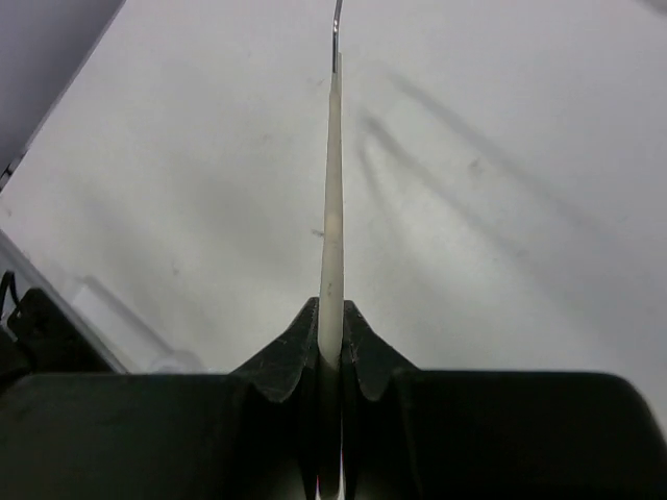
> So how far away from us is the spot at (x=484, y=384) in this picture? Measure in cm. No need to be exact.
About 3 centimetres
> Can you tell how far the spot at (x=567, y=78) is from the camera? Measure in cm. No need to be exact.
About 40 centimetres
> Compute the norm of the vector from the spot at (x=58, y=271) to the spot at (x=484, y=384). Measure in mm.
About 630 millimetres
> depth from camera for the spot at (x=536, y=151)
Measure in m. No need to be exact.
About 0.40 metres
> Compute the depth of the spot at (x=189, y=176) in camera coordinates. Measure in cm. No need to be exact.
About 50 centimetres
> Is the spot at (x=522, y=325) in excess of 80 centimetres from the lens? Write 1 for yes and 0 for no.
0
